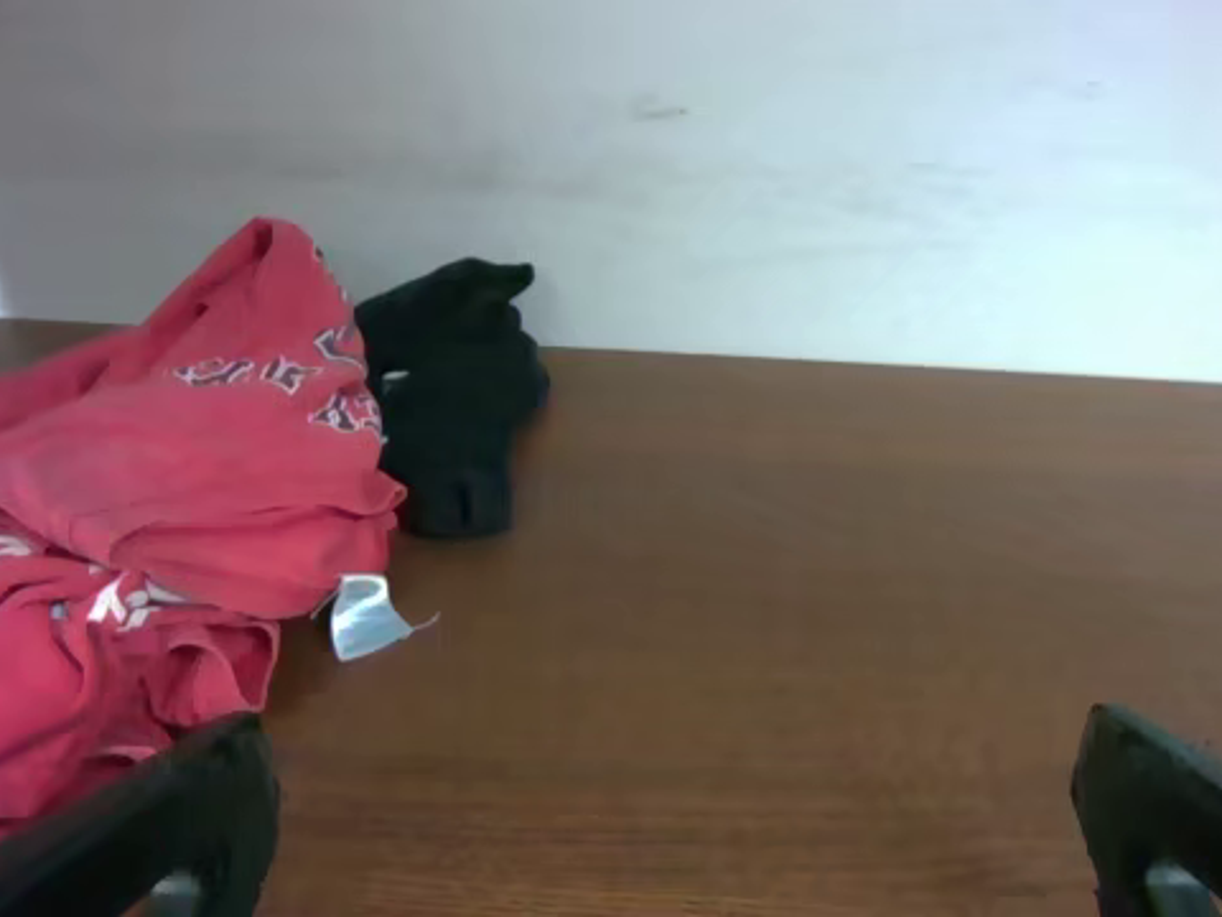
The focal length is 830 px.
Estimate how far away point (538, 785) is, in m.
0.285
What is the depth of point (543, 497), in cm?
44.1
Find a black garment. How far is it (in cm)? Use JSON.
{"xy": [456, 385], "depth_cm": 47.1}
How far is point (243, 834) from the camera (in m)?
0.088
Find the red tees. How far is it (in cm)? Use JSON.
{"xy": [95, 536], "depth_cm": 27.3}
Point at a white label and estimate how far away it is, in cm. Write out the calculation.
Pixel: (365, 622)
Edges: (358, 575), (389, 645)
Size in the image = sqrt((389 - 358)^2 + (645 - 575)^2) = 77 px
Real size ≈ 3.2 cm
Distance = focal length * real size / size in the image = 830 * 3.2 / 77 = 34.5 cm
